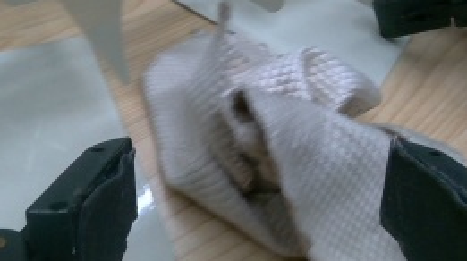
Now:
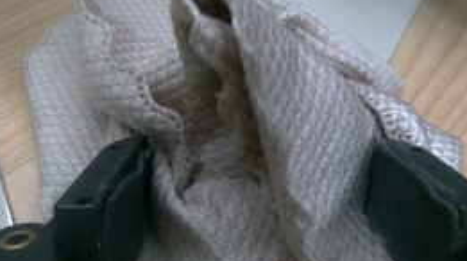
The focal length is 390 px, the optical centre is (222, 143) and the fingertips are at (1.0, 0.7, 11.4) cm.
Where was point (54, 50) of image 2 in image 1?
[162, 69]
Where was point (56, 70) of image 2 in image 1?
[164, 81]
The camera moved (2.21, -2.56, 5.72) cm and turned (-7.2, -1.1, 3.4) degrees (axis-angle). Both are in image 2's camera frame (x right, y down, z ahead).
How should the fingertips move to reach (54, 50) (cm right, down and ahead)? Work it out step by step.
In image 1: (162, 69)
Lens distortion: small
Corrected for the turn = (162, 69) rotated by (7.2, 1.1, -3.4) degrees = (162, 21)
Shift in x = 162 − 54 = 108 px
Pixels from centre = 162 − 222 = -60 px
Depth = (focal length × move right − pixels from centre × move ahead) / shift = (390 × 2.21 − (-60) × 5.72) / 108 = (861.9 − (-343.2)) / 108 = 1205.1 / 108 = 11.2 cm
Right of the camera = (x − centre x) × depth / focal length = (54 − 222) × 11.2 / 390 = -4.8 cm
Down from the camera = (y − centre y) × depth / focal length = (50 − 143) × 11.2 / 390 = -2.7 cm
From the fingertips = (right, down, depth) − fingertips = (-4.8, -2.7, 11.2) − (1.0, 0.7, 11.4) = (-5.8, -3.4, -0.2) cm
Between the fingers? no
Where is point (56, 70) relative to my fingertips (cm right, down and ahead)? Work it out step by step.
In image 1: (164, 81)
Lens distortion: small
Corrected for the turn = (164, 81) rotated by (7.2, 1.1, -3.4) degrees = (165, 33)
Shift in x = 165 − 56 = 109 px
Pixels from centre = 165 − 222 = -57 px
Depth = (focal length × move right − pixels from centre × move ahead) / shift = (390 × 2.21 − (-57) × 5.72) / 109 = (861.9 − (-326.04)) / 109 = 1187.94 / 109 = 10.9 cm
Right of the camera = (x − centre x) × depth / focal length = (56 − 222) × 10.9 / 390 = -4.6 cm
Down from the camera = (y − centre y) × depth / focal length = (70 − 143) × 10.9 / 390 = -2.0 cm
From the fingertips = (right, down, depth) − fingertips = (-4.6, -2.0, 10.9) − (1.0, 0.7, 11.4) = (-5.6, -2.7, -0.5) cm
Between the fingers? no
